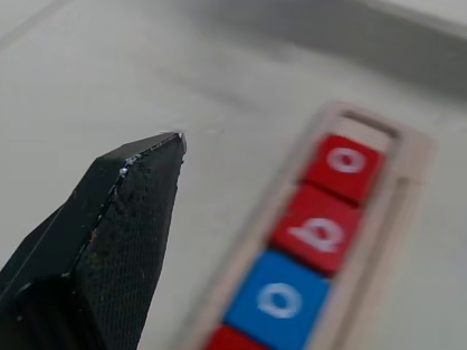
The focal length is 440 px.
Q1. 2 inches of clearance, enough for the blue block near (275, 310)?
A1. Yes

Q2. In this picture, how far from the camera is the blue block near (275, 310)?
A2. About 16.0 centimeters

